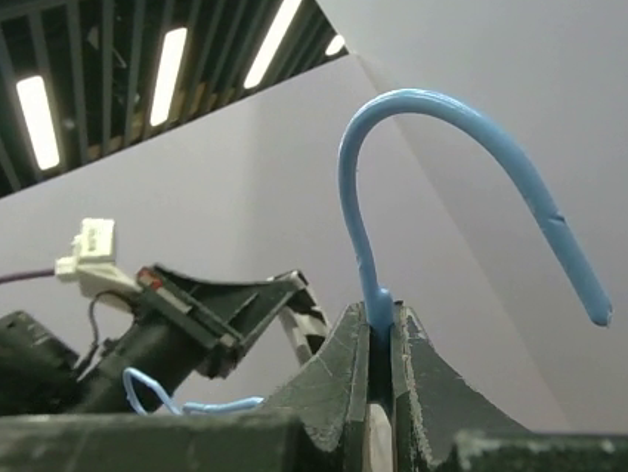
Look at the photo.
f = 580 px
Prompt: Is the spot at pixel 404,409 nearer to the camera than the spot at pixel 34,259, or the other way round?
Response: The spot at pixel 404,409 is closest.

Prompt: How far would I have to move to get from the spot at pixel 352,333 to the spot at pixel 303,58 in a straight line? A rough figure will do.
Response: It's about 452 centimetres.

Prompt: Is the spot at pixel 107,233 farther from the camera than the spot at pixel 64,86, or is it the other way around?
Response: The spot at pixel 64,86 is further.

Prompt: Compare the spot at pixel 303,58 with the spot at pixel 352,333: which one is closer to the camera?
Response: The spot at pixel 352,333.

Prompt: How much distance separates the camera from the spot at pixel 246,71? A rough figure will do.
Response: It's about 414 centimetres away.

